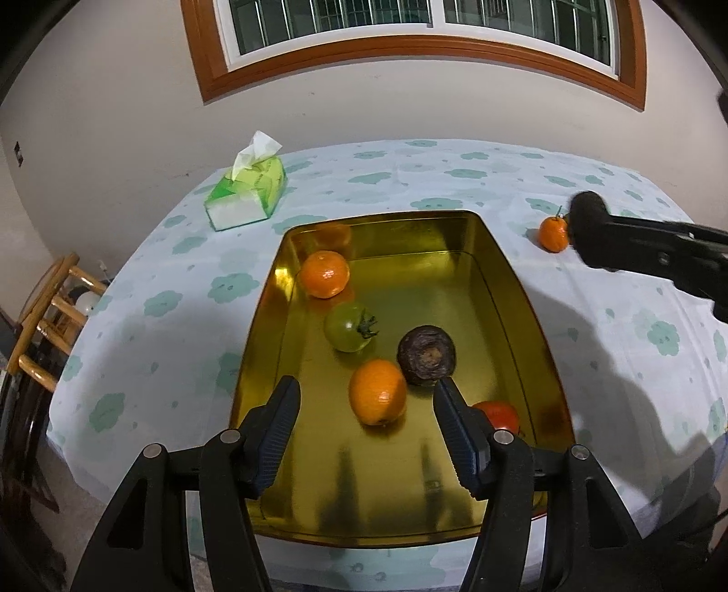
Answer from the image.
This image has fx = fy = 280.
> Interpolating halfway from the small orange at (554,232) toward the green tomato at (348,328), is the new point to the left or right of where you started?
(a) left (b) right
a
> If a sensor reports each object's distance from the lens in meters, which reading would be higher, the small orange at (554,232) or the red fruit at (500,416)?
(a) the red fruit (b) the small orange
b
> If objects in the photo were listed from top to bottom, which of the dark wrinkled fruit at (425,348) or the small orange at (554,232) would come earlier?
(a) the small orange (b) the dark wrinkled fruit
a
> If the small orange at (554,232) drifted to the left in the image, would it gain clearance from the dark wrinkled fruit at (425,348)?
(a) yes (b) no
b
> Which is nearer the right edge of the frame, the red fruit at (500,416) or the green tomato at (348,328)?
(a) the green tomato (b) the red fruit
b
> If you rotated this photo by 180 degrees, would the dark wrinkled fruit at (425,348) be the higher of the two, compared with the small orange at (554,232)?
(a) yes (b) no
a
